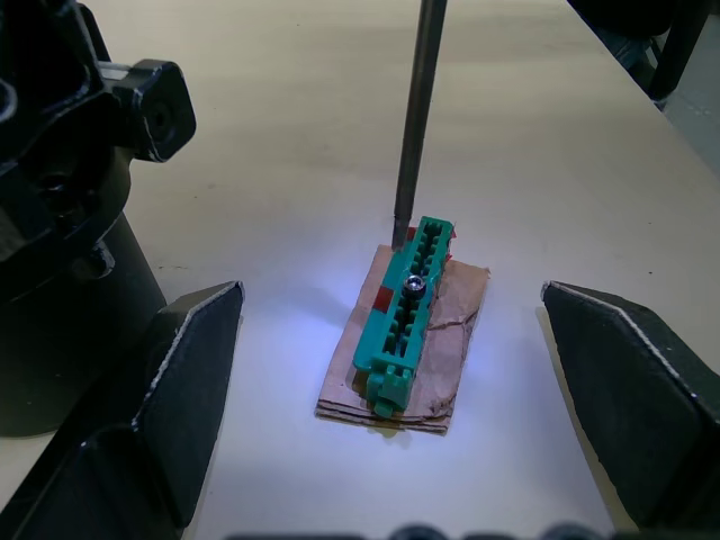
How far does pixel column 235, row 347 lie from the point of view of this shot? 10.2 centimetres.
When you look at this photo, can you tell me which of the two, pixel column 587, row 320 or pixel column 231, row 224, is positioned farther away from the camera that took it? Pixel column 231, row 224.
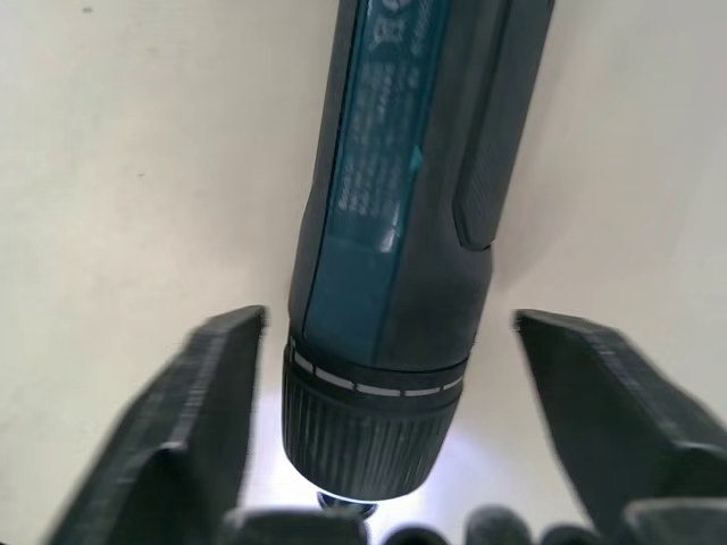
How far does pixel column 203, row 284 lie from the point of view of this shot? 11.0 centimetres.
